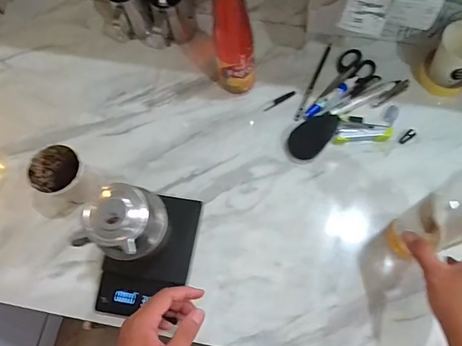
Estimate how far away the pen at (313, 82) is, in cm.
68.1
